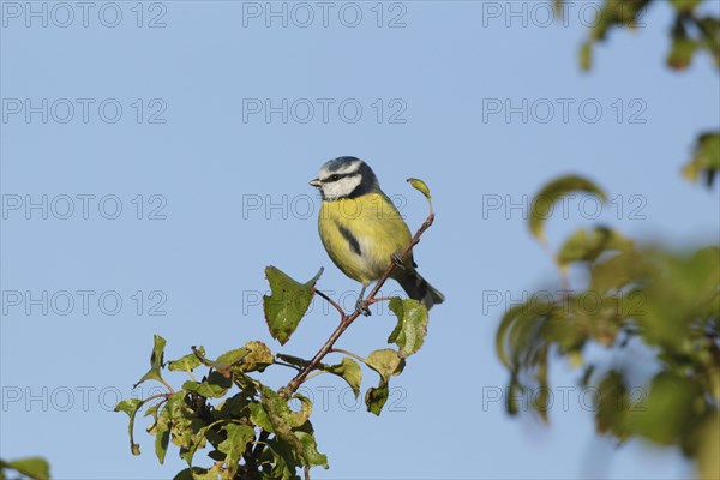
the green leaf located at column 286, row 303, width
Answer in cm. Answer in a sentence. It measures about 2.5 cm.
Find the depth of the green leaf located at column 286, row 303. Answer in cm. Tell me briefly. Depth: 80.1 cm.
